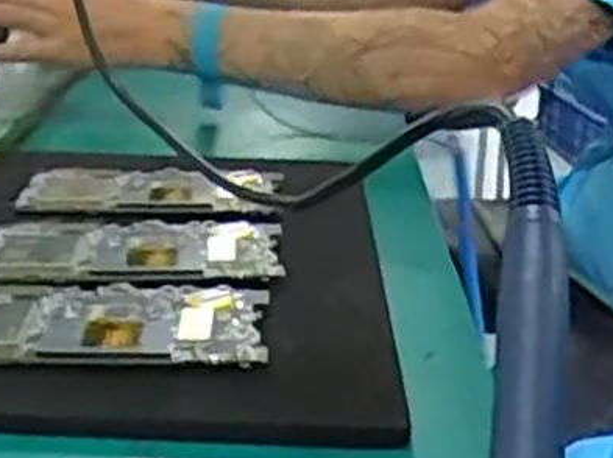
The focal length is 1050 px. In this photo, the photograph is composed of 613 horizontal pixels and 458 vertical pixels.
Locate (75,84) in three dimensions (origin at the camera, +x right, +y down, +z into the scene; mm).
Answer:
(-197, -123, 883)

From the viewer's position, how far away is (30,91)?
0.91 metres

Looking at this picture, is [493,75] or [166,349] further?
[493,75]

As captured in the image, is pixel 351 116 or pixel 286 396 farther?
pixel 351 116

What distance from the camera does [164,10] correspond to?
2.726 feet

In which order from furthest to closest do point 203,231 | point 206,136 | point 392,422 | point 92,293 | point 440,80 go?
point 206,136 → point 440,80 → point 203,231 → point 92,293 → point 392,422

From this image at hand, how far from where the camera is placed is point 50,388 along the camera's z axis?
41.6 cm

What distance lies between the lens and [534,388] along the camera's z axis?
210 mm

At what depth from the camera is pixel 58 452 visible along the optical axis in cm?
39.4

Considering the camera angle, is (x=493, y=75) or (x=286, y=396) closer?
(x=286, y=396)

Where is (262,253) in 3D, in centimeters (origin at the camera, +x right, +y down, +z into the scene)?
(-2.2, 1.2, 53.1)

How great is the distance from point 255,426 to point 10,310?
13.5cm

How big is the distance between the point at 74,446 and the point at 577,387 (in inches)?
23.51

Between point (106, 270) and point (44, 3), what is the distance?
0.36m

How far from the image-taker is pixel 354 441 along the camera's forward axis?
0.41m

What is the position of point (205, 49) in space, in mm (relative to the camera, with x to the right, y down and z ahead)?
(-83, -147, 852)

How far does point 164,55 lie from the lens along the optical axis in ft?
2.73

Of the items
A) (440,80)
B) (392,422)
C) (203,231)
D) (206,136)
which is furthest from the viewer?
(206,136)

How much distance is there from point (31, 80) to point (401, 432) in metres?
0.59

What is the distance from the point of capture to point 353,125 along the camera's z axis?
83.8 centimetres

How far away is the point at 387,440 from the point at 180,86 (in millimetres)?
486

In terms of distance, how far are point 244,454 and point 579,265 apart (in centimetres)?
61.7

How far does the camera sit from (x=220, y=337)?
0.45 metres
